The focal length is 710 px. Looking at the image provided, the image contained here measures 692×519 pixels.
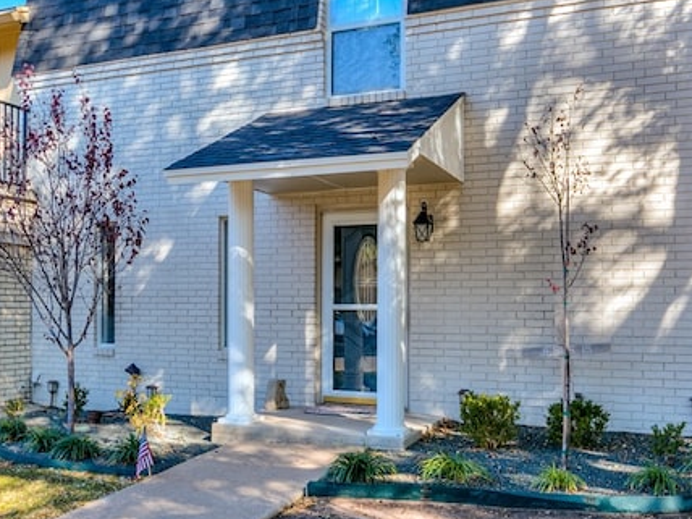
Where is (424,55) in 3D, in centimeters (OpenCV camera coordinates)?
(94, -247, 874)

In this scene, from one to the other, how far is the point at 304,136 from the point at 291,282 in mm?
2148

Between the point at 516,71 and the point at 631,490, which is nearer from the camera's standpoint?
the point at 631,490

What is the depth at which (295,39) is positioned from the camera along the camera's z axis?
9.17m

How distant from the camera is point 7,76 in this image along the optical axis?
10.9 meters

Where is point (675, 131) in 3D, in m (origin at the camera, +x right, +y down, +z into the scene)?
(3.53, -1.37, 7.87)

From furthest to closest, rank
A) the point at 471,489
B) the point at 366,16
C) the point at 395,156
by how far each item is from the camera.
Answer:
the point at 366,16 > the point at 395,156 > the point at 471,489

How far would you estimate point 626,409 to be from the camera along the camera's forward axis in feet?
25.8

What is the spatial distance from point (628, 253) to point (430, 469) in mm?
3634

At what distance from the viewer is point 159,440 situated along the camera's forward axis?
24.6 ft

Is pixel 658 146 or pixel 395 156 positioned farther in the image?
pixel 658 146

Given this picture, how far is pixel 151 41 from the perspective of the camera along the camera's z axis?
9.86 m

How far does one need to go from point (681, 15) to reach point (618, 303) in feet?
10.4

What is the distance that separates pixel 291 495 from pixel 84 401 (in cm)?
465

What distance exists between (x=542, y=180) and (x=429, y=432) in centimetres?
313

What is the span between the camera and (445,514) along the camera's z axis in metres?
5.24

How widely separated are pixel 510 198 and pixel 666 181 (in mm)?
1630

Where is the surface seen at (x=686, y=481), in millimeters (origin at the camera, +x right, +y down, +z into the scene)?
(2780, 1817, 5903)

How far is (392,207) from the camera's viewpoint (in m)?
6.97

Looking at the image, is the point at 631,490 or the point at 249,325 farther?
the point at 249,325

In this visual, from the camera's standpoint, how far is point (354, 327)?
889 cm

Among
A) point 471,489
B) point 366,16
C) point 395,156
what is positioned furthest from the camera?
point 366,16

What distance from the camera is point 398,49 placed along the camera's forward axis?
8.97m
